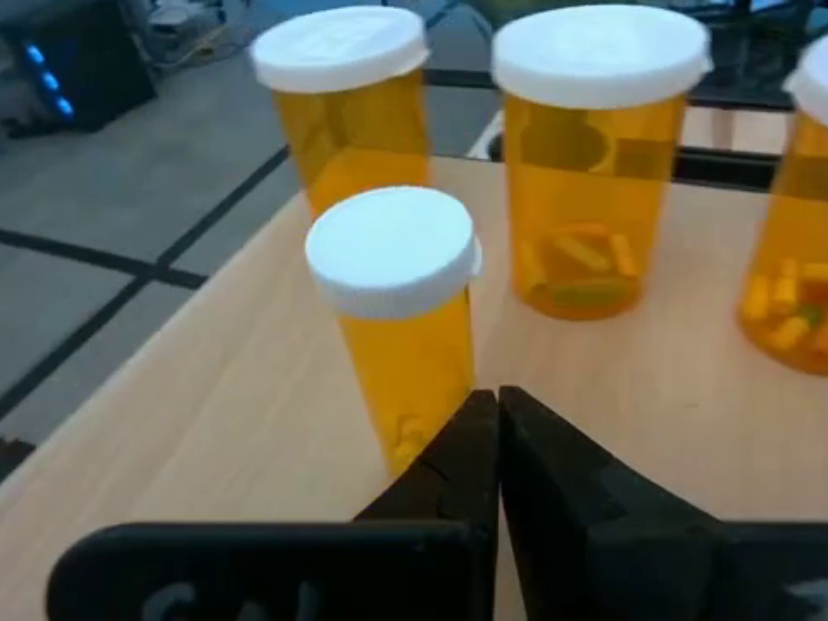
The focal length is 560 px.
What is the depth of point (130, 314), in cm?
170.0
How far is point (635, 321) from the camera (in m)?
0.151
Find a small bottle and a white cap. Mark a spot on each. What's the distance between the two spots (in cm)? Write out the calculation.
Small bottle: pixel (338, 59), depth ≈ 13.4 cm
White cap: pixel (583, 57), depth ≈ 11.4 cm
Difference in the image plane ≈ 5.5 cm
Depth difference = 13.4 − 11.4 = 2.0 cm
Straight-line distance = √(difference in the image plane² + depth difference²) = √(5.5² + 2.0²) = 5.9 cm
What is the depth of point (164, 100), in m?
2.907
